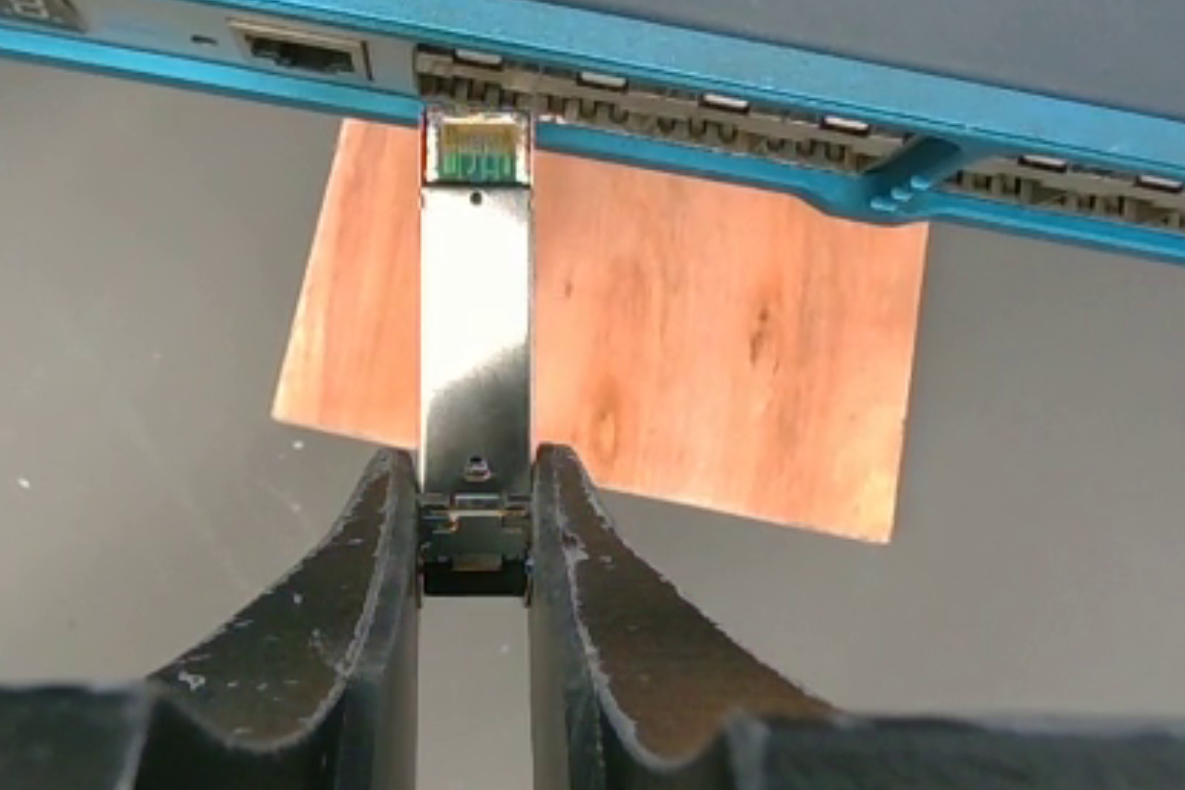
I'm curious how long the narrow labelled metal strip at pixel 477,151 is. [centimeters] Round it. Answer: 6 cm.
What distance separates the narrow labelled metal strip at pixel 477,151 from the camera? [centimeters] Round it. Answer: 14 cm.
